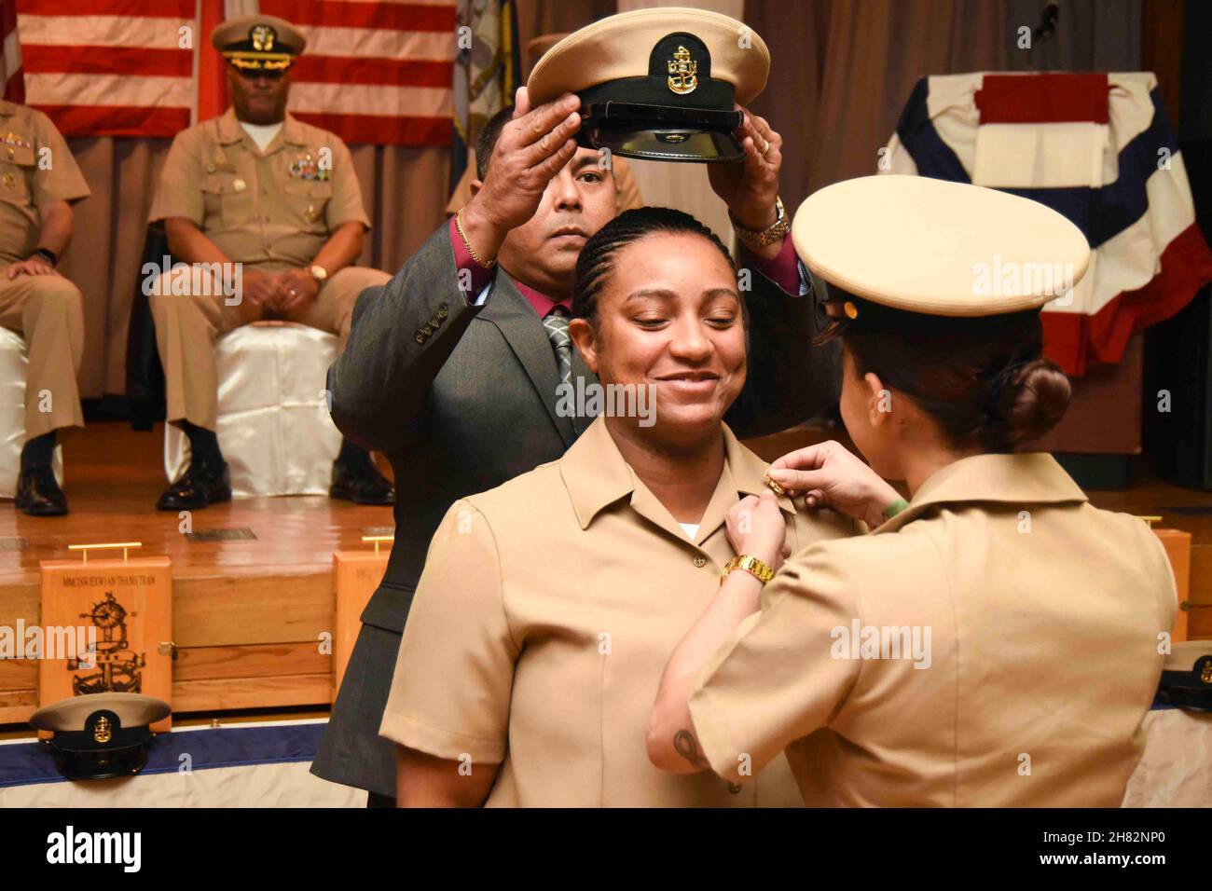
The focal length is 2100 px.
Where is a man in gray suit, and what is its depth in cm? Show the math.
Pixel: (516, 354)
Edges: (311, 771), (748, 116)
Size in the image = sqrt((748 - 311)^2 + (771 - 116)^2) = 787 px
Real size ≈ 107.4 cm
Distance = focal length * real size / size in the image = 2100 * 107.4 / 787 = 286.6 cm
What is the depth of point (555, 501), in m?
2.659
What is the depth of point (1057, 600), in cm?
246.8
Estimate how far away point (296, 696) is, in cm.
403.7
